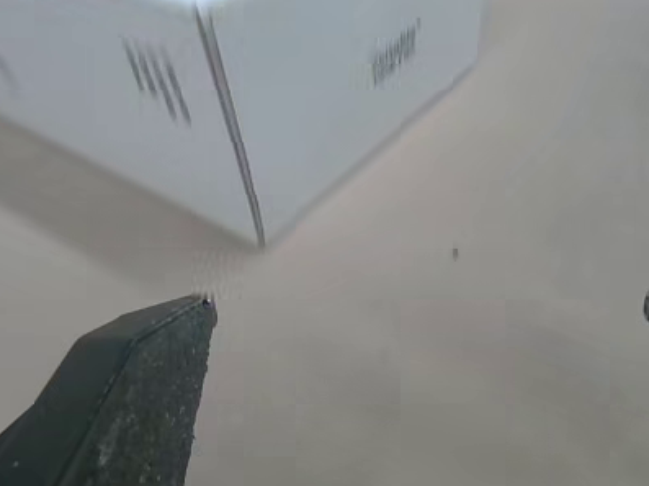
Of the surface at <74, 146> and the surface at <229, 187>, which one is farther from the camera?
the surface at <74, 146>

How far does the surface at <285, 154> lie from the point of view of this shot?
21.3 cm

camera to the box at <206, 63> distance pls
17.7 cm

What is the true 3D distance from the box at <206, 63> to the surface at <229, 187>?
4.5 cm

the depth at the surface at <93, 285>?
22.4 cm

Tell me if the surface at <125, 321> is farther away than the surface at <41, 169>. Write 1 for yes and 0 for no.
0

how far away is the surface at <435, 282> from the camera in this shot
19.9 cm

